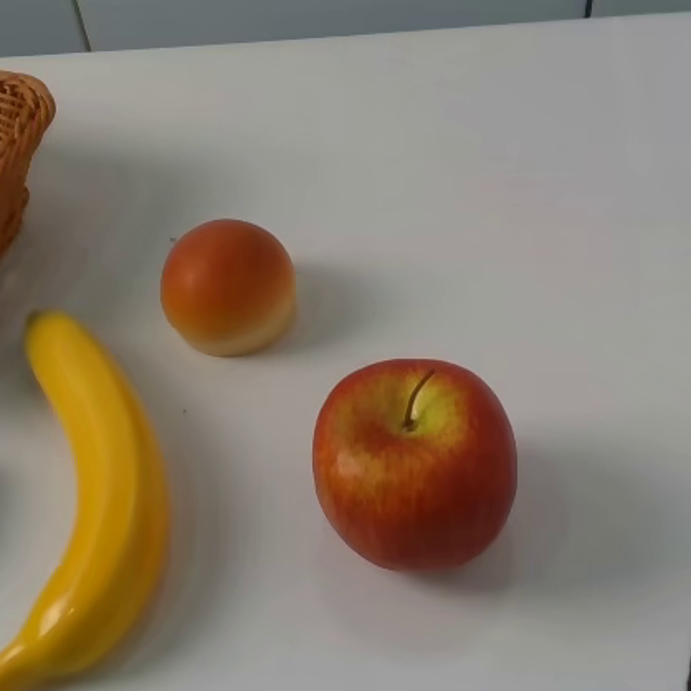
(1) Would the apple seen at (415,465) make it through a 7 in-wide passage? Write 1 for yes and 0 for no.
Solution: 1
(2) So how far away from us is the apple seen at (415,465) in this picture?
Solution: Somewhere near 13.8 in.
